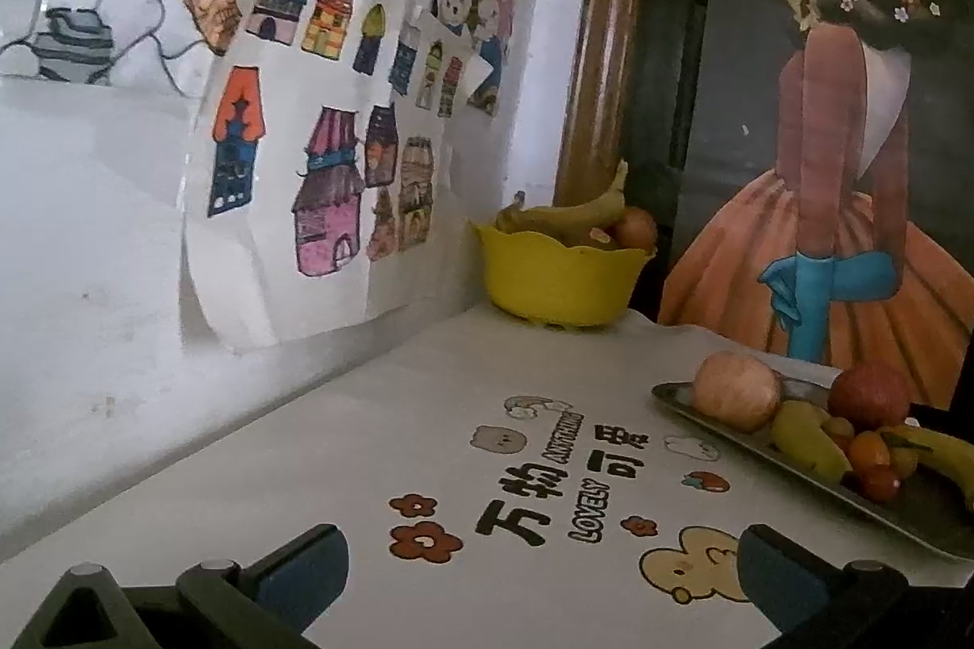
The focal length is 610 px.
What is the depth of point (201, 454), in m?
0.272
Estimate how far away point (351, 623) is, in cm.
19.0
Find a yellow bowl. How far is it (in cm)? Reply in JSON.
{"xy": [537, 278], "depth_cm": 62.8}
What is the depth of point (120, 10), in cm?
16.4
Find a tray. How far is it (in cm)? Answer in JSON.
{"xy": [927, 511], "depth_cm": 32.3}
